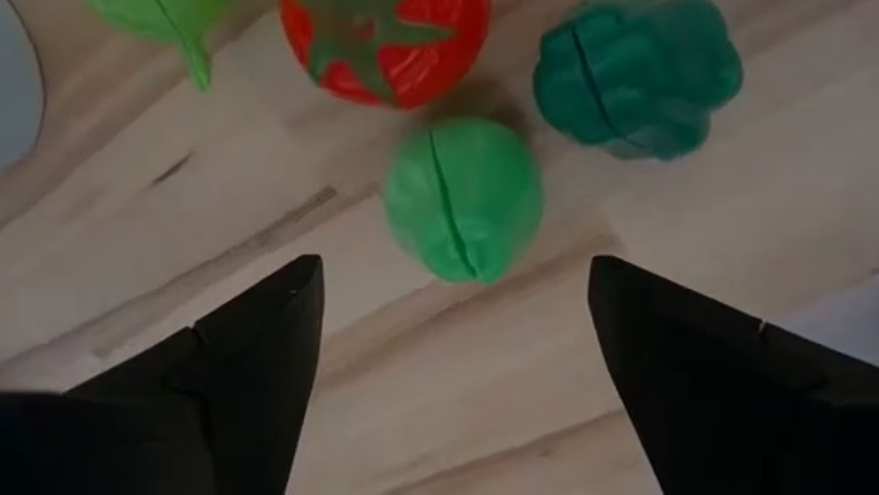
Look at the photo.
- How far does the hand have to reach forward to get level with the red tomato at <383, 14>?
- 3.7 cm
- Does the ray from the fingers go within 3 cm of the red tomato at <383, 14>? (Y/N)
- N
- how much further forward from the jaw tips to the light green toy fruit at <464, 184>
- 4.1 cm
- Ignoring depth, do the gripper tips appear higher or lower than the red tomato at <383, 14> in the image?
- lower
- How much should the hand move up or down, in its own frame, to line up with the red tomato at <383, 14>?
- 5.0 cm up
